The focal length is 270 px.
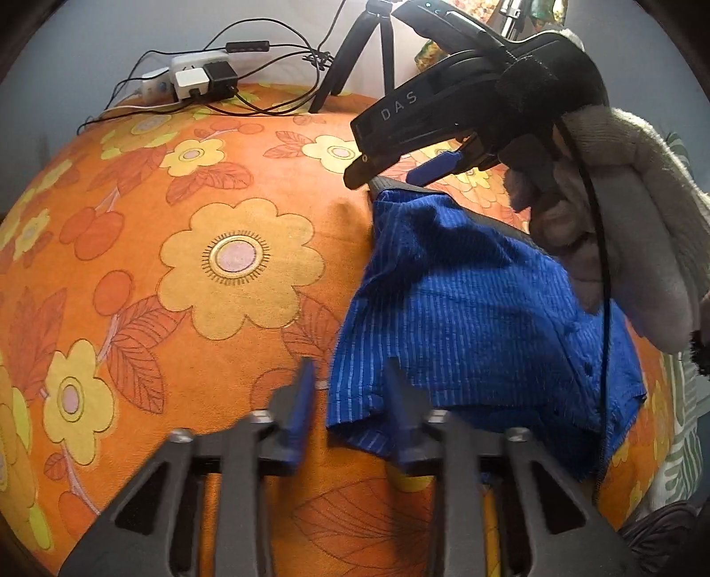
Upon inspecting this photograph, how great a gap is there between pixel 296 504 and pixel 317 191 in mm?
203

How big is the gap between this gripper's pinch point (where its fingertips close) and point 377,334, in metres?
0.023

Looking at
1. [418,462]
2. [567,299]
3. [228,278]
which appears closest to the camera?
[418,462]

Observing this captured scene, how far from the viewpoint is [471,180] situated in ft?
0.914

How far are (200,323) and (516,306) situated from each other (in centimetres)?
20.5

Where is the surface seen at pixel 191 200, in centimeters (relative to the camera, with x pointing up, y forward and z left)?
(7.1, 17.1, 11.9)

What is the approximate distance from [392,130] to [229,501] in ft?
0.496

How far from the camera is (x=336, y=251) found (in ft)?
0.563

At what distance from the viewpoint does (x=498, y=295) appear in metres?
0.176

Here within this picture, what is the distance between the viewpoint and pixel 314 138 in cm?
24.8

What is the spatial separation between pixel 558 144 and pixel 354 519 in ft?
0.629

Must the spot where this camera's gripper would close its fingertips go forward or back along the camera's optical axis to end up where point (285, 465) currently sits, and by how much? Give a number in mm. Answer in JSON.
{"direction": "back", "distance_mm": 66}

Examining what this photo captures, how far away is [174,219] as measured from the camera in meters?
0.158

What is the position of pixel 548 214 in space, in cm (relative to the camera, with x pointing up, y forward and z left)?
(3.7, 9.6, -9.1)

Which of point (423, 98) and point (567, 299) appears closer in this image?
point (423, 98)

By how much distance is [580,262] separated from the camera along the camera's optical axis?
0.093m

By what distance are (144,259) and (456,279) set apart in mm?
209

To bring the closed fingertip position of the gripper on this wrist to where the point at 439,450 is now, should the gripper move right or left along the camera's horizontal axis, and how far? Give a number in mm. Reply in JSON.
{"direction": "right", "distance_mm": 26}

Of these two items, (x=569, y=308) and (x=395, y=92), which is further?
(x=569, y=308)

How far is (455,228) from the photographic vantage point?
17.5cm

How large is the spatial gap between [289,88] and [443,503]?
485 mm

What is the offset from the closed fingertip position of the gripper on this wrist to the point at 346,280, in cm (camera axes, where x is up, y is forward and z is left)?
(4.3, 3.1, 0.2)

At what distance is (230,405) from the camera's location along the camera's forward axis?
0.110 metres

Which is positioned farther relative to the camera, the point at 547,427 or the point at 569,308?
the point at 569,308

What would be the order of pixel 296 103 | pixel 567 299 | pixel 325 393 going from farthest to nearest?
pixel 296 103
pixel 567 299
pixel 325 393

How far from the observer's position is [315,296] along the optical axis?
0.151 metres

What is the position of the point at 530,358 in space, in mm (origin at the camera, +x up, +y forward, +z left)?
(-43, 153, -123)
